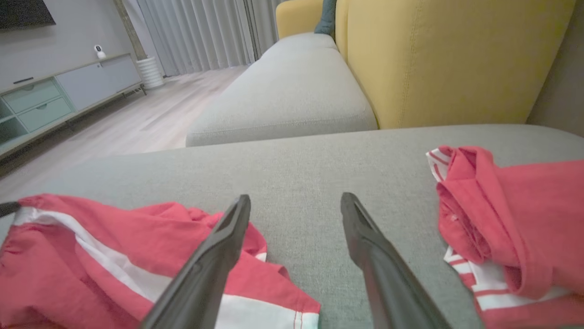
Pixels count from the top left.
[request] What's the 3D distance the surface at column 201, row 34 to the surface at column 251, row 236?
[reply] 403.8 centimetres
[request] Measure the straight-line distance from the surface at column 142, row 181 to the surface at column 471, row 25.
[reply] 63.7 centimetres
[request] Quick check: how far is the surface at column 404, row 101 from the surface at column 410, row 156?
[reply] 24.9 centimetres
